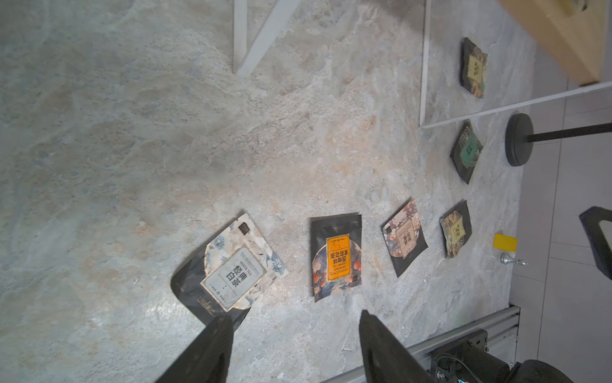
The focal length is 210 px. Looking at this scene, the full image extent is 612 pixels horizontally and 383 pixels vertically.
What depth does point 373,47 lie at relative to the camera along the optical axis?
0.274 m

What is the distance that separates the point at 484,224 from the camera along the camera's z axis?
0.455 m

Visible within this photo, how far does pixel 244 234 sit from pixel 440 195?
34.2cm

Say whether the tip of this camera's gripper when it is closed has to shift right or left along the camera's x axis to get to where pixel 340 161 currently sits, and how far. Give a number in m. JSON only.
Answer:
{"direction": "right", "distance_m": 0.052}

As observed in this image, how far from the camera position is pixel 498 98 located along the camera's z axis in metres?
0.449

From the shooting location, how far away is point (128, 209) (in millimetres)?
164

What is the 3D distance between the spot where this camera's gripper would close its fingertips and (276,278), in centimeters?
13.5

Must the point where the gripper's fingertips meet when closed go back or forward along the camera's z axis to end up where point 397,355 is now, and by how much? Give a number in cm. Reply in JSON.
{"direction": "back", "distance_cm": 2.9}

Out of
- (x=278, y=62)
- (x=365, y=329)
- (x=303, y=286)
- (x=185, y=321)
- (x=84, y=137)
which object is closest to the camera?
(x=365, y=329)

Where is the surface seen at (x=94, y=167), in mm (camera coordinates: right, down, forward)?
(-146, -23, 153)

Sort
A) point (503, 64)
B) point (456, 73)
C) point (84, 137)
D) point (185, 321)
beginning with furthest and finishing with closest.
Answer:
point (503, 64) → point (456, 73) → point (185, 321) → point (84, 137)

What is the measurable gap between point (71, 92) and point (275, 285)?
0.715 ft

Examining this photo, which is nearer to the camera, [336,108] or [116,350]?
[116,350]

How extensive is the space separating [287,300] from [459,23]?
0.498 m

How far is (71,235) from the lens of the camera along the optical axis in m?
0.150

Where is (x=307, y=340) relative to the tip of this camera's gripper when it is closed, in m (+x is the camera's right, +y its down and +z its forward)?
(0.012, 0.103, 0.157)

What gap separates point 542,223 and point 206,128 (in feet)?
2.628

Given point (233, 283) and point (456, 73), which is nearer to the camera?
point (233, 283)

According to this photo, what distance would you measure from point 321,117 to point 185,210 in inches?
6.58

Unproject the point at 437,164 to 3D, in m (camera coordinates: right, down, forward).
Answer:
(0.237, -0.058, 0.358)

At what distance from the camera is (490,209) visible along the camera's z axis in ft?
1.521

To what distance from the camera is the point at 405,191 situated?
0.322 m

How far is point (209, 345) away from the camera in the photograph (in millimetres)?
72

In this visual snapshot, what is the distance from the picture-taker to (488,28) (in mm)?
412

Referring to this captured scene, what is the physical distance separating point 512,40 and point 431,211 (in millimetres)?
435

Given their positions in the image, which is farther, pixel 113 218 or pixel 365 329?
pixel 113 218

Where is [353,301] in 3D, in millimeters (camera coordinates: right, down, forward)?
(75, 125, 284)
